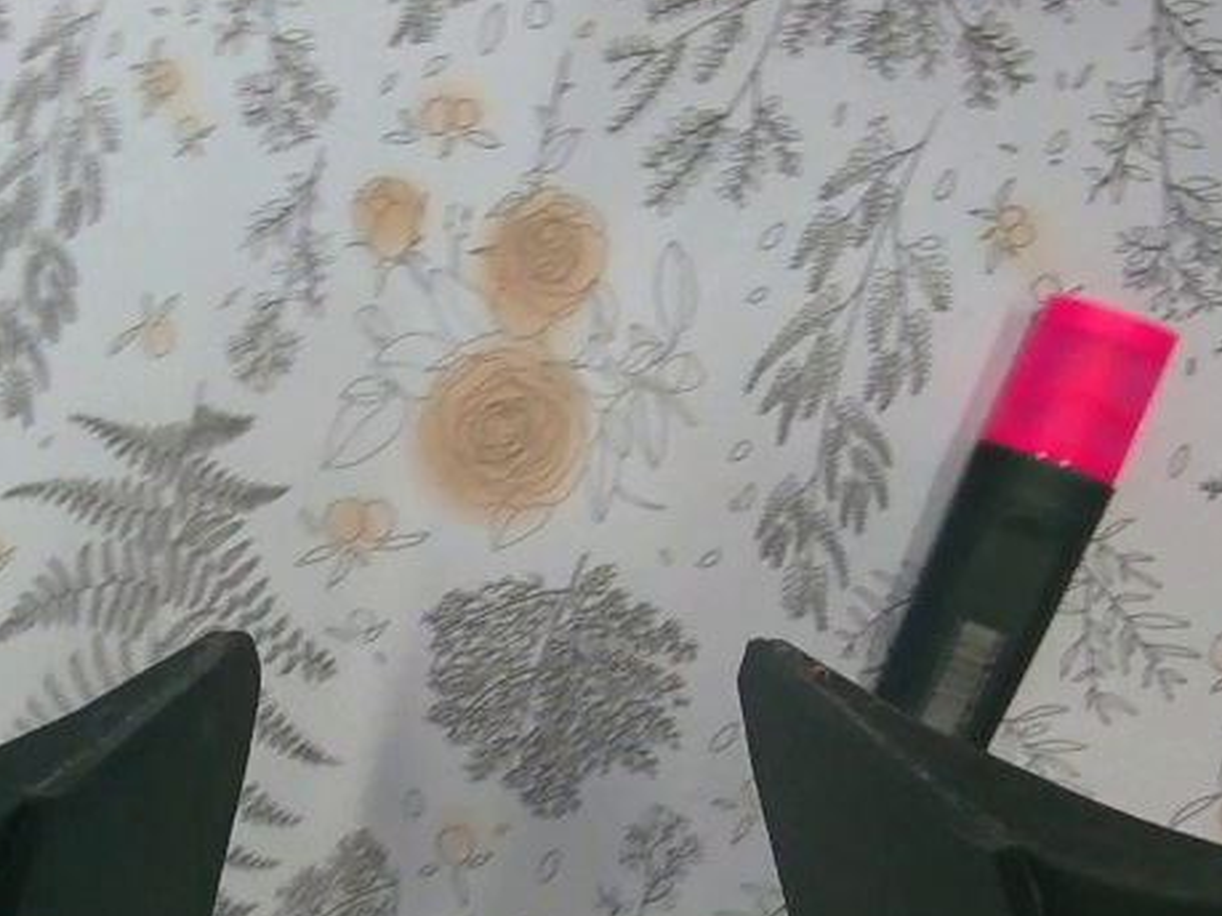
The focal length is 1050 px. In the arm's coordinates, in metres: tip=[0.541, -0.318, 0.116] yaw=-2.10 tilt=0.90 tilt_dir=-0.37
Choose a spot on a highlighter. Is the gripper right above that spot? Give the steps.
Highlighter: pixel (1034, 496)
Going straight down, the gripper lands at: (584, 616)
Error right in the picture ≈ 0.092 m
Error up in the picture ≈ 0.026 m
Picture right, in the arm's axes = (cos(yaw), sin(yaw)) = (cos(-2.10), sin(-2.10)) = (-0.505, -0.863)
Picture up, in the arm's axes = (-sin(yaw), cos(yaw)) = (0.863, -0.505)
Move = error right × picture right + error up × picture up = 0.092 × (-0.505, -0.863) + 0.026 × (0.863, -0.505) = (-0.024, -0.093) m
New position = tip + move = (0.541, -0.318) + (-0.024, -0.093) = (0.517, -0.411) m
Distance to move = √((-0.024)² + (-0.093)²) = 0.096 m
Lined up (within 0.02 m)? 0.096 ≥ 0.02, so no
